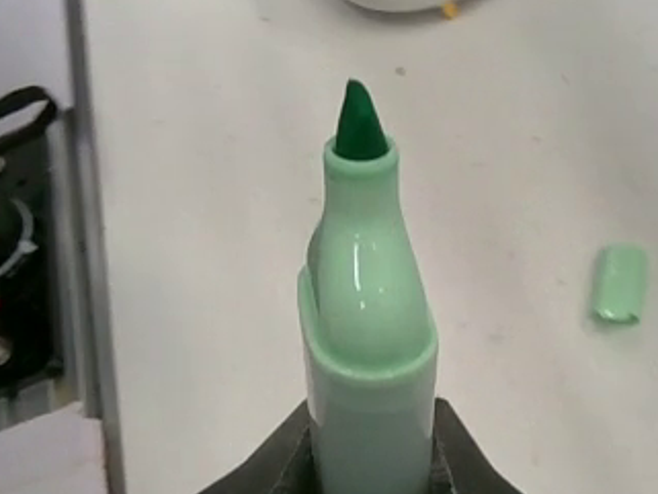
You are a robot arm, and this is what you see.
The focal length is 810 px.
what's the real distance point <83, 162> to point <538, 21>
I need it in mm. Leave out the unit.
313
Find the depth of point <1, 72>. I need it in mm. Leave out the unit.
641
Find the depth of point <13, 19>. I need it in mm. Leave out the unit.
674
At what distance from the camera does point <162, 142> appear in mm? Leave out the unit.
549
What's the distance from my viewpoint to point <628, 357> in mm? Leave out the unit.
367
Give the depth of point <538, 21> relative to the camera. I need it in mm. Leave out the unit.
503
